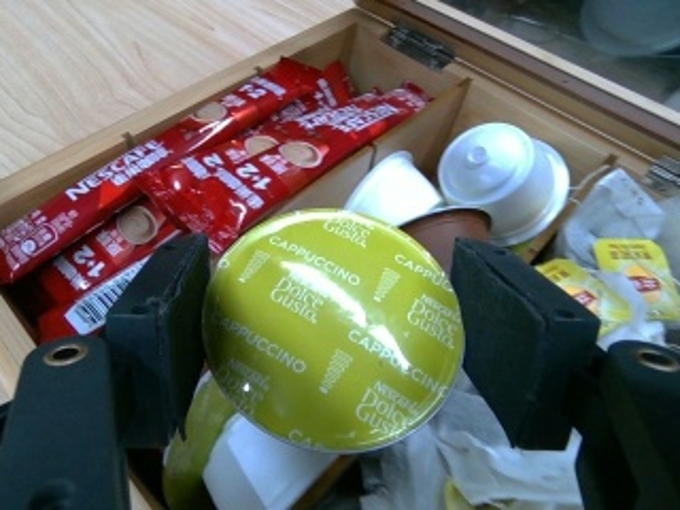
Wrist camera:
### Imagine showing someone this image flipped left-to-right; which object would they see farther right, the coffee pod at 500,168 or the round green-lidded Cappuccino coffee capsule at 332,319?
The round green-lidded Cappuccino coffee capsule

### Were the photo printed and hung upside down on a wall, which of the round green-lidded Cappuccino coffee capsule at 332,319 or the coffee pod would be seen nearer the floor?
The coffee pod

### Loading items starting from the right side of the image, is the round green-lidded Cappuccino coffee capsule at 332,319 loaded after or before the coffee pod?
After

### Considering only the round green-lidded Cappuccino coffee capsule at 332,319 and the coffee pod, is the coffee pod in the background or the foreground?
The background

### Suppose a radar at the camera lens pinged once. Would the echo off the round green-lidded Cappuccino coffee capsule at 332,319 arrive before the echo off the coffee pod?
Yes

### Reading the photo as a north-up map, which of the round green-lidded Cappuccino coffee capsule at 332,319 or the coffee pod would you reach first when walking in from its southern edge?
The round green-lidded Cappuccino coffee capsule

